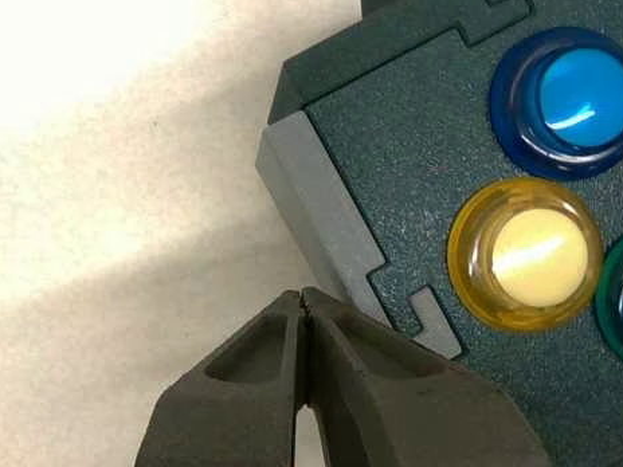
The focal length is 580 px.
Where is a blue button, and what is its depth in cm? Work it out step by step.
Pixel: (587, 91)
Edge pixels: (587, 48), (587, 146)
Apparent size = 146 − 48 = 98 px
Real size ≈ 2.0 cm
Depth = focal length × real size / apparent size = 580 × 2.0 / 98 = 11.8 cm
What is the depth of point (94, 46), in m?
0.21
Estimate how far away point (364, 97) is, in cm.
12.5
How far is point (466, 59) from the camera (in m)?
0.12
